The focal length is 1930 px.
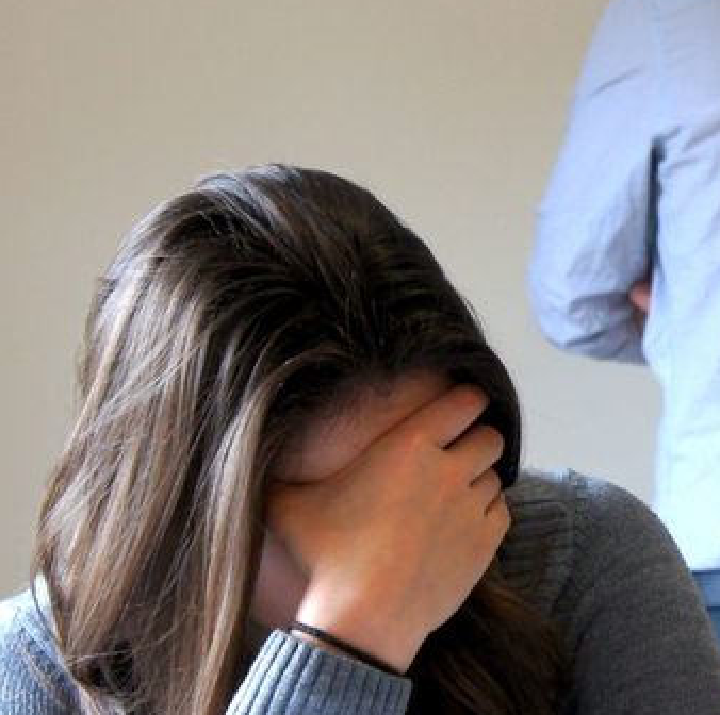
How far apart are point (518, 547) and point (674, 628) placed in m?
0.11

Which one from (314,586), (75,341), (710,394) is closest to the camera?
(314,586)

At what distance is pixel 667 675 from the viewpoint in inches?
43.6

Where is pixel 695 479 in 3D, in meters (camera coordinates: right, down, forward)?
(0.30, 0.11, 1.75)

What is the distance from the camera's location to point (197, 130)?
2.23 metres

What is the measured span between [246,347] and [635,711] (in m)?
0.31

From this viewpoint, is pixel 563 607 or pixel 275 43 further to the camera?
pixel 275 43

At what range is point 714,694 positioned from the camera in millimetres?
1106

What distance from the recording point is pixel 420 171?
7.37ft

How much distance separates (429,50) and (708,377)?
2.20ft

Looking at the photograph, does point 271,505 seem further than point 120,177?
No

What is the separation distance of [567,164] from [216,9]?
55 cm

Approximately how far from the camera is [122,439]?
1.04 meters

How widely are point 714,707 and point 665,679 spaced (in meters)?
0.03

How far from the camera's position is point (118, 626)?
1.06m

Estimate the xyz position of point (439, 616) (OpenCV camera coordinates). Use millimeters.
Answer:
(43, 139, 1032)

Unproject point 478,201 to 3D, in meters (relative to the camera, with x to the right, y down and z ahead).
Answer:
(0.14, -0.18, 2.25)

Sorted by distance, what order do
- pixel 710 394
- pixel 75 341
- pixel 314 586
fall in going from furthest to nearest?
1. pixel 75 341
2. pixel 710 394
3. pixel 314 586

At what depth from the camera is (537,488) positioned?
1.24 m

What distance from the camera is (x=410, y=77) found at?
88.7 inches

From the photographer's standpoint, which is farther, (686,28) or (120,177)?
(120,177)

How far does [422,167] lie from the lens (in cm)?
225

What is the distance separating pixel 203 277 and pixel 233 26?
126 centimetres
